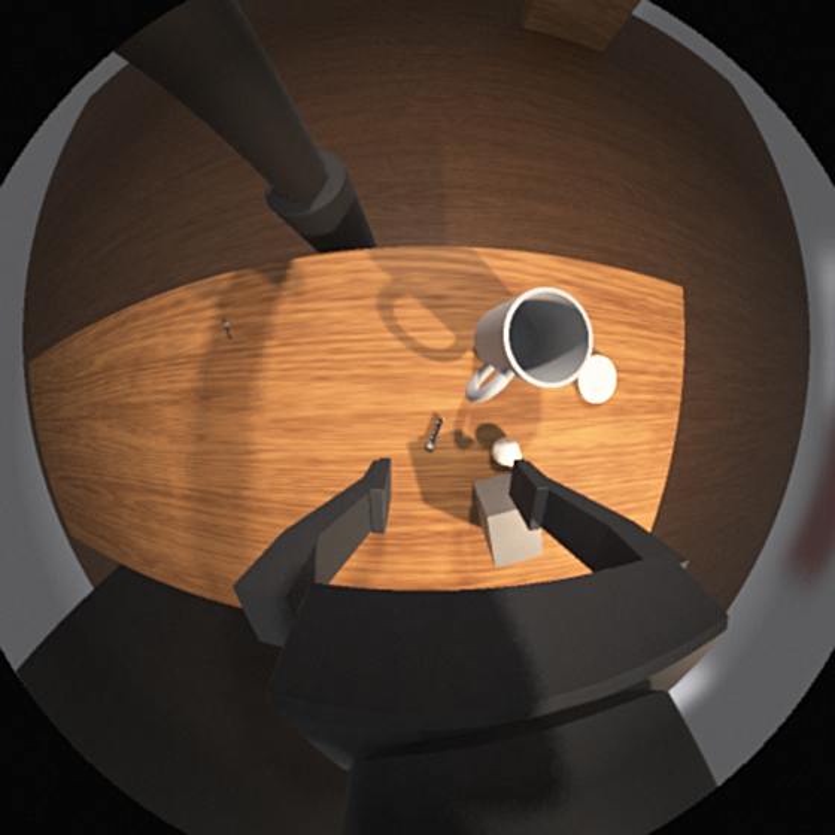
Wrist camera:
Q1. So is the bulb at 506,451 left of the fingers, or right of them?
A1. right

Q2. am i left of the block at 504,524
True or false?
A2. true

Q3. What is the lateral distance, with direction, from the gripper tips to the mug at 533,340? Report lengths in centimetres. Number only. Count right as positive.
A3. 9.7

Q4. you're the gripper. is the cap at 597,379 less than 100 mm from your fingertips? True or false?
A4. false

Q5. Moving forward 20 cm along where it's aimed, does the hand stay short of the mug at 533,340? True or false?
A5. false

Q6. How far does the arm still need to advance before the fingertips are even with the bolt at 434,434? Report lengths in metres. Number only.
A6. 0.139

